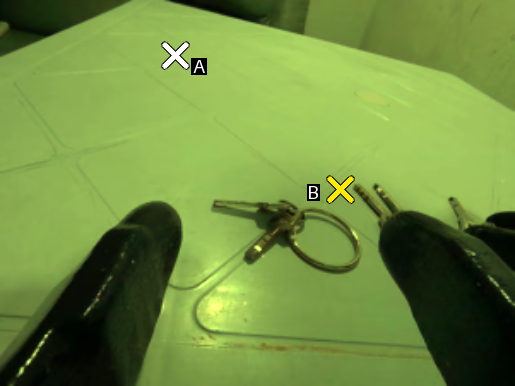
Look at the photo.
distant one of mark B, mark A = Mark A
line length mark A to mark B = 27.9 cm
